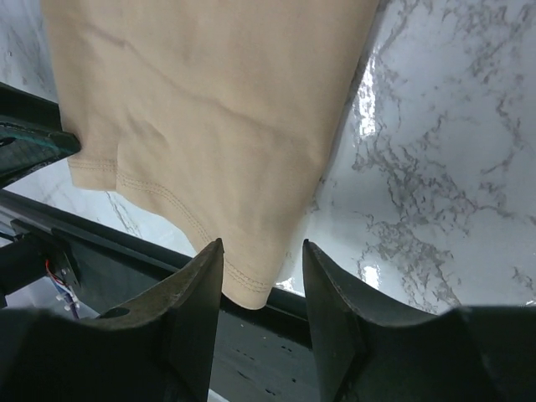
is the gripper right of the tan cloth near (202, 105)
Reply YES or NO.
YES
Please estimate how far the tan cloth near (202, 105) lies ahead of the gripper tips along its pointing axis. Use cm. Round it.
6
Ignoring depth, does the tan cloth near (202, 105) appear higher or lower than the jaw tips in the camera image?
higher
